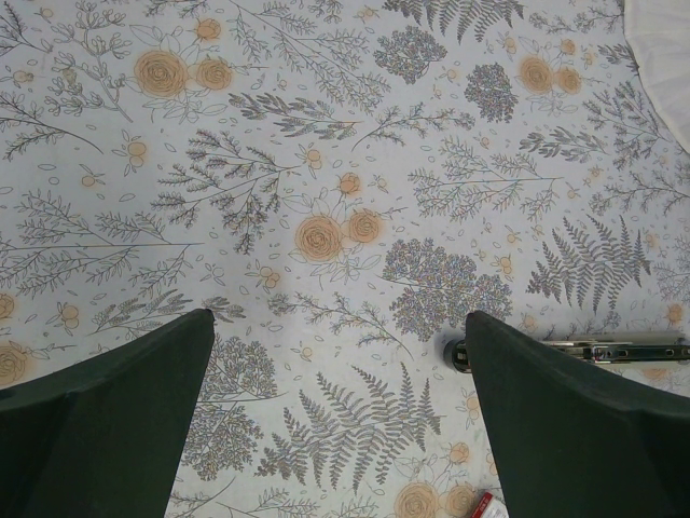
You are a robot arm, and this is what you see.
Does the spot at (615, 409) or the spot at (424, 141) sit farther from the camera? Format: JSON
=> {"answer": "spot at (424, 141)"}
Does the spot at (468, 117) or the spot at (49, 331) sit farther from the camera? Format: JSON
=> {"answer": "spot at (468, 117)"}
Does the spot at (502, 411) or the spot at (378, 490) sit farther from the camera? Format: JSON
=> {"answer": "spot at (378, 490)"}
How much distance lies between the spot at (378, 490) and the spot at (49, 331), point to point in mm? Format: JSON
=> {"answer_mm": 277}
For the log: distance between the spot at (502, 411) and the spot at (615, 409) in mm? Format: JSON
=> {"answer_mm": 51}
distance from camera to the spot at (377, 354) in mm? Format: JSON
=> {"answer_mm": 352}
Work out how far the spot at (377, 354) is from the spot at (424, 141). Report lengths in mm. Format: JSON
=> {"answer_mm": 196}
